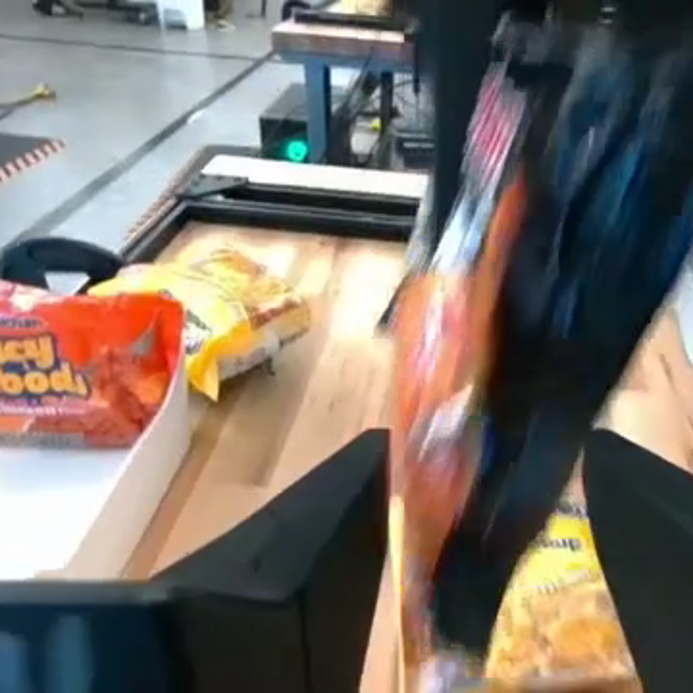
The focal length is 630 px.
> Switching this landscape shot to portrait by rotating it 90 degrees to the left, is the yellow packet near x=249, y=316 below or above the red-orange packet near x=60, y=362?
above
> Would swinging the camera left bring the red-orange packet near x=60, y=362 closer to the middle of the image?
yes
